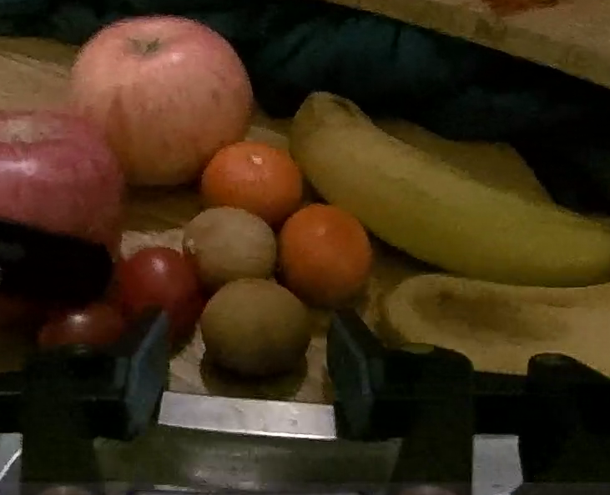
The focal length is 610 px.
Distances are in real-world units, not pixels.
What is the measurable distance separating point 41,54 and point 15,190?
0.17m

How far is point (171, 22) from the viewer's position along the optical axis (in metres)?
0.20

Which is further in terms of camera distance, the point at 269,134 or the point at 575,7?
the point at 269,134

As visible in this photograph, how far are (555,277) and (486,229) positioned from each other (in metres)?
0.03

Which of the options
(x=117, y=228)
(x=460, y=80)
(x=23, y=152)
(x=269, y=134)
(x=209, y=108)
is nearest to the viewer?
(x=23, y=152)

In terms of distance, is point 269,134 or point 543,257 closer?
point 543,257

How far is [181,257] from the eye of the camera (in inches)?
6.97

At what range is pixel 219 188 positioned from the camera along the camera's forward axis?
197 millimetres

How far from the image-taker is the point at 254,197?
0.19 metres

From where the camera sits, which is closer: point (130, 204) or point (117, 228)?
point (117, 228)

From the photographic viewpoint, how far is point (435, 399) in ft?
0.28

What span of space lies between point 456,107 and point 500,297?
9.9cm

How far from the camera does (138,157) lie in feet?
0.64

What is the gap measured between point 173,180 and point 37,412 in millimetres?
141

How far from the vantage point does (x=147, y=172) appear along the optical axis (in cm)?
20.0

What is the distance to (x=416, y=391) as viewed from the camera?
90mm

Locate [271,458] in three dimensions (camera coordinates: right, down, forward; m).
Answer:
(-0.007, 0.047, 0.133)

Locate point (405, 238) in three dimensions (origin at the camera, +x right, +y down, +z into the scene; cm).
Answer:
(3.1, -0.2, 18.9)

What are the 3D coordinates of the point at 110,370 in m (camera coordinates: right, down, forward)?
(-0.030, 0.020, 0.092)

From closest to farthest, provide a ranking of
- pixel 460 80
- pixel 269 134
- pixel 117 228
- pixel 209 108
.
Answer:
pixel 117 228 → pixel 209 108 → pixel 460 80 → pixel 269 134

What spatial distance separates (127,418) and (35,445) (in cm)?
2.2

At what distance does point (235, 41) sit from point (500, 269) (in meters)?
0.14

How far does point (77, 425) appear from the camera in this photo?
73 mm
